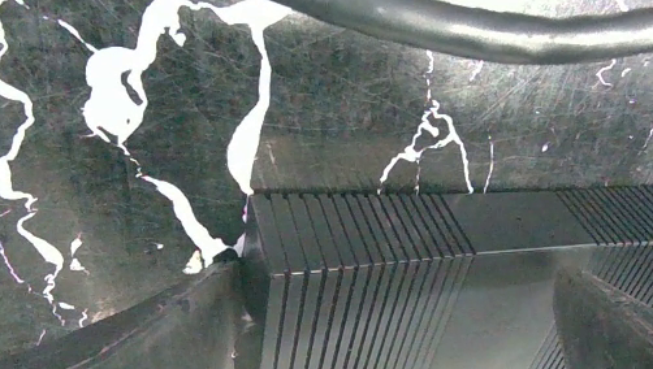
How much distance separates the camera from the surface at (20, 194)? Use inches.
5.0
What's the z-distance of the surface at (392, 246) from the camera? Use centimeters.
13.3
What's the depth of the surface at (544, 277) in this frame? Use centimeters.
14.7
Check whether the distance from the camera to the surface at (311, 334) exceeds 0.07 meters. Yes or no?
yes
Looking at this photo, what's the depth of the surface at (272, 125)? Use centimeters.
13.0
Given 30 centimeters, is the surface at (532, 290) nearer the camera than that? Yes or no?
yes
